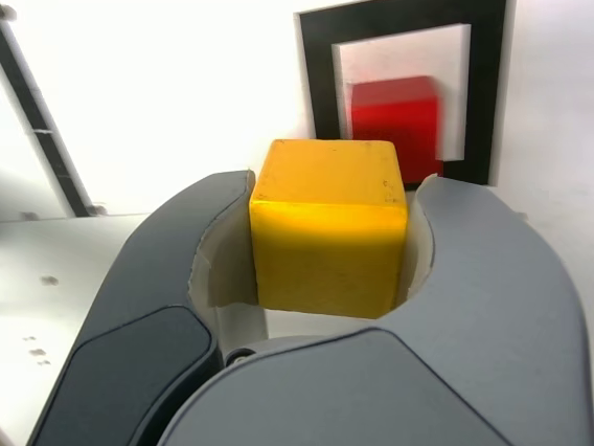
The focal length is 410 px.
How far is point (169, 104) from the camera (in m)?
0.245
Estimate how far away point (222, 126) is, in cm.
24.5
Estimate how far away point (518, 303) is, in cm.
6.5
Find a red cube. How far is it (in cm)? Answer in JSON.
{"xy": [394, 116], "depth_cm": 17.7}
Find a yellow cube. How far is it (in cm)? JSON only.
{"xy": [328, 226], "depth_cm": 10.1}
